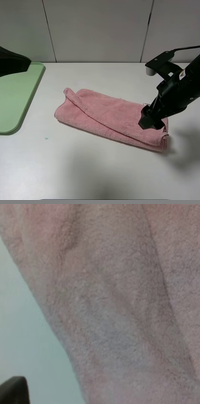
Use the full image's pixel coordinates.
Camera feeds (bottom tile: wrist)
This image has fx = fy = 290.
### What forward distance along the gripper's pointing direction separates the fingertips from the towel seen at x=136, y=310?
About 8.1 centimetres.

